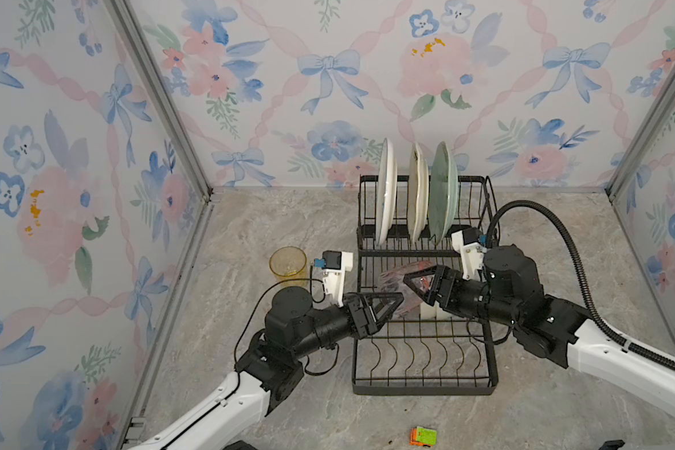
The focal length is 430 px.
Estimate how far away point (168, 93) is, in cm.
101.2
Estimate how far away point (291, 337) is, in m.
0.60
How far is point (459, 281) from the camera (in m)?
0.69
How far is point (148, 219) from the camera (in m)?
0.98
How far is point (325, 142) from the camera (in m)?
1.15
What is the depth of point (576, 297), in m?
1.01
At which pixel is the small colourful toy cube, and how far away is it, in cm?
(419, 435), 79.1 cm
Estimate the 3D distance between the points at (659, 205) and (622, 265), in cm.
17.9
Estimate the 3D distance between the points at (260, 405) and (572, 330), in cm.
42.0
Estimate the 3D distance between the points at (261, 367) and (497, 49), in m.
0.81
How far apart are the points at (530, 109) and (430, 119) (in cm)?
25.0
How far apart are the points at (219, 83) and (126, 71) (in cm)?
18.7
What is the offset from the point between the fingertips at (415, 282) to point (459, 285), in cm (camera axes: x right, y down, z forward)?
6.4, -0.4, -8.2
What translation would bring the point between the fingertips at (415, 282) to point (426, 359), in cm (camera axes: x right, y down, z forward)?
3.3, 17.8, 13.9
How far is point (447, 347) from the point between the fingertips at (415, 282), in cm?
23.9
